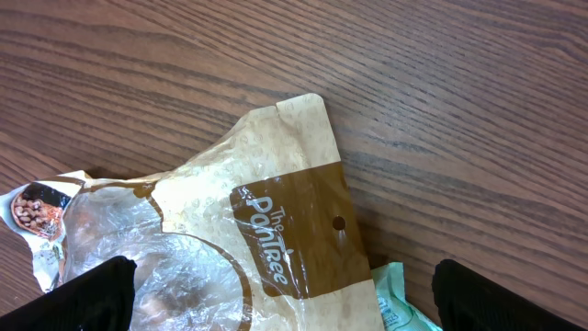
Report the depth value at the point at column 428, row 211. [cm] 18.3
For this image, determine the depth of the point at column 344, row 250. [cm] 16.3
Depth of the point at column 361, row 109 from the viewer? [cm] 18.4
